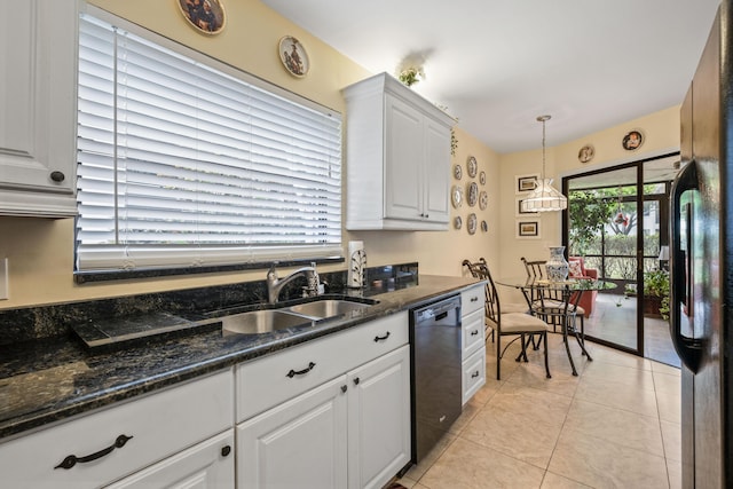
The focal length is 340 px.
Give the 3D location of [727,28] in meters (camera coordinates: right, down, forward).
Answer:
(0.74, -0.44, 0.70)

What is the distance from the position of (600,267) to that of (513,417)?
9.13 feet

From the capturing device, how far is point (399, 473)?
5.78 ft

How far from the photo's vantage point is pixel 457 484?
173 centimetres

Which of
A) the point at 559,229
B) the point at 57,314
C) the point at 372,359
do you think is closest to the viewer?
the point at 57,314

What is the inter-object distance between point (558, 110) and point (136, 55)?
3575 millimetres

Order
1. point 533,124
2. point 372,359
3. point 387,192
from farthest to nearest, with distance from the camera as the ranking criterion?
point 533,124, point 387,192, point 372,359

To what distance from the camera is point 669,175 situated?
3.89 m

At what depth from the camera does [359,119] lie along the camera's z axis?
230cm

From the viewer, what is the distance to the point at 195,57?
5.11 ft

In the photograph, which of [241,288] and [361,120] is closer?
[241,288]

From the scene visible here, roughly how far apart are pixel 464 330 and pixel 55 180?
2214mm

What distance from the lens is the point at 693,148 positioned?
3.40ft

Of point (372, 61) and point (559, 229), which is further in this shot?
point (559, 229)

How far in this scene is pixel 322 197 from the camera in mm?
2221

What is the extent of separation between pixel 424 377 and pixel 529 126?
327 centimetres

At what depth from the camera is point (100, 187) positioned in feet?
4.23

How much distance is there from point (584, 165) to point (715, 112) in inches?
159

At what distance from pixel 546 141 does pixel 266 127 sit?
395 centimetres

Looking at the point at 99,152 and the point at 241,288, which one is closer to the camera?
the point at 99,152

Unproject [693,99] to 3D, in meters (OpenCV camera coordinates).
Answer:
(1.03, -0.46, 1.07)

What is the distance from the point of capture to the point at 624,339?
150 inches

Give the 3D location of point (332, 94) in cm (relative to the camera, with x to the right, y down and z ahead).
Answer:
(-23, -100, 227)
